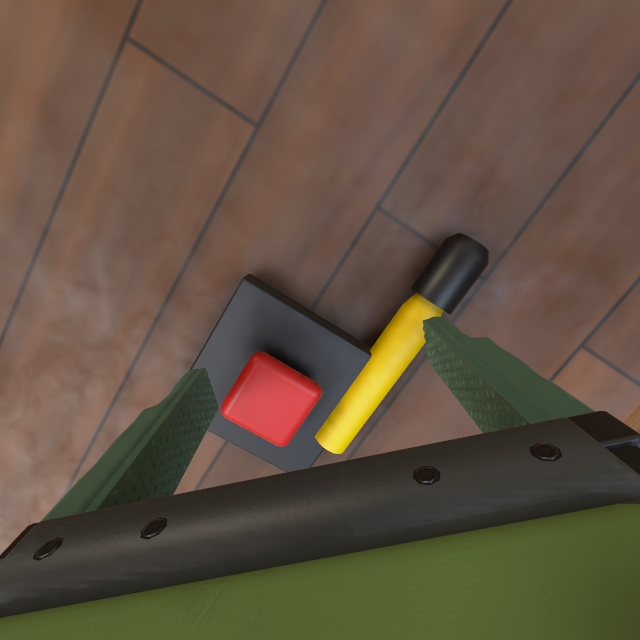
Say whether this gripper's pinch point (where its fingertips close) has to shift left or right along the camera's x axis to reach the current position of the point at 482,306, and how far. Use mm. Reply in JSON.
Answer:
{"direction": "right", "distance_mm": 103}

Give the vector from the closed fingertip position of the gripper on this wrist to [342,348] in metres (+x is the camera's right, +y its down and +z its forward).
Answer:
(0.015, -0.006, 0.032)

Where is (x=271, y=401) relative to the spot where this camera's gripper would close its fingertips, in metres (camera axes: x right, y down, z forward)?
(-0.026, 0.022, 0.017)

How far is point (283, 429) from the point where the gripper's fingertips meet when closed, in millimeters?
49

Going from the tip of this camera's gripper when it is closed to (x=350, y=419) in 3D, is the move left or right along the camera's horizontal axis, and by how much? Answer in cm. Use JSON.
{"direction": "right", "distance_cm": 2.0}

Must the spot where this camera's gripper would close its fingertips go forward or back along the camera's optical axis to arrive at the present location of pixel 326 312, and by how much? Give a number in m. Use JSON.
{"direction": "forward", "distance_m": 0.045}

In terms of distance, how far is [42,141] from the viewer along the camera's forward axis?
20.3 cm

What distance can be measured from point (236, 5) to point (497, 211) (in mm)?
178

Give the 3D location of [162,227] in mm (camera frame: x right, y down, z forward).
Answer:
(-94, -55, 216)

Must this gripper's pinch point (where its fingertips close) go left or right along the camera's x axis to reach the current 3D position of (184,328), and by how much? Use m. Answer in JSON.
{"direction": "left", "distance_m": 0.086}

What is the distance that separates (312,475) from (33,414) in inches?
10.58

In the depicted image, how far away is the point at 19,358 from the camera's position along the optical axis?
0.784ft

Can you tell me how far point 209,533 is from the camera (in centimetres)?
6.2

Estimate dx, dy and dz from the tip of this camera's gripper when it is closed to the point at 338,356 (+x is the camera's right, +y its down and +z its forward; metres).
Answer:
(0.012, -0.001, 0.033)

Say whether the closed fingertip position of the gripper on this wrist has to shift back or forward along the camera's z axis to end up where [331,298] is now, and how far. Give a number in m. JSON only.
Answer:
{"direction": "forward", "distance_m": 0.042}

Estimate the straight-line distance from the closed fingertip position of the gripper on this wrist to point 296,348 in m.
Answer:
0.035

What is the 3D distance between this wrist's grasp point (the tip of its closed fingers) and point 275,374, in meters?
0.027

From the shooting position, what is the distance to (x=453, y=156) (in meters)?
0.204

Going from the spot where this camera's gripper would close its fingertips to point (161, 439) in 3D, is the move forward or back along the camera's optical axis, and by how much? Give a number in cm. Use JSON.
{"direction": "back", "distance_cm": 5.5}

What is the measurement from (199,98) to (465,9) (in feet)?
0.478
